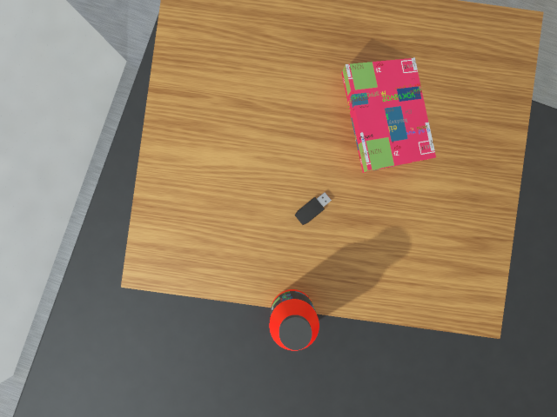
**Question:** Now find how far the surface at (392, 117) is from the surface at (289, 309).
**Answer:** about 9.5 in

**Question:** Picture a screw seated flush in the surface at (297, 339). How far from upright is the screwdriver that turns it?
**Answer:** about 0°

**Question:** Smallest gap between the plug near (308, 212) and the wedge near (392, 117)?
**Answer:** about 1.9 in

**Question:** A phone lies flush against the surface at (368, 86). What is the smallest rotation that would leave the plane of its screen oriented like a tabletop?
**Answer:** about 25°

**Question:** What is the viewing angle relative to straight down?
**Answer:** about 1°

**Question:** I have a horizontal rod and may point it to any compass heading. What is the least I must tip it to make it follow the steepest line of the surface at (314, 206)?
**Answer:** about 2°

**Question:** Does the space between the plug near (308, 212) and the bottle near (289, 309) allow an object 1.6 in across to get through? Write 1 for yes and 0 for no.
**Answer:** 1

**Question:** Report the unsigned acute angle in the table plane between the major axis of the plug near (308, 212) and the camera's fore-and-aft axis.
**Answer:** about 47°

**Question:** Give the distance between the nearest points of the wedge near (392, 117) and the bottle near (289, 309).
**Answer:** about 5.9 in

